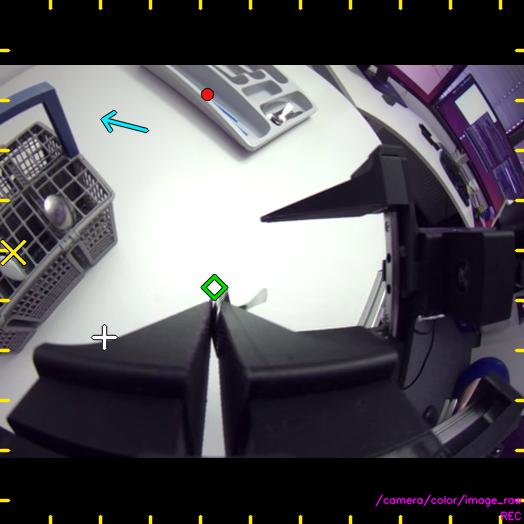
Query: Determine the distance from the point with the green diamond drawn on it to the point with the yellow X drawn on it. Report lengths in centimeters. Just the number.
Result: 24.5
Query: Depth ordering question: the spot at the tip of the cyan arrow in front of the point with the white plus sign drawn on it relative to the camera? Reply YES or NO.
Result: NO
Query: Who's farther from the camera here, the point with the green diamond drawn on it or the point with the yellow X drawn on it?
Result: point with the green diamond drawn on it
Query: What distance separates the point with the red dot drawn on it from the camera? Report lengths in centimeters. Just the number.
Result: 42.1
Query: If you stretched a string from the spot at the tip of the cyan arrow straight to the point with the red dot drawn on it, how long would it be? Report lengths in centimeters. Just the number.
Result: 21.7
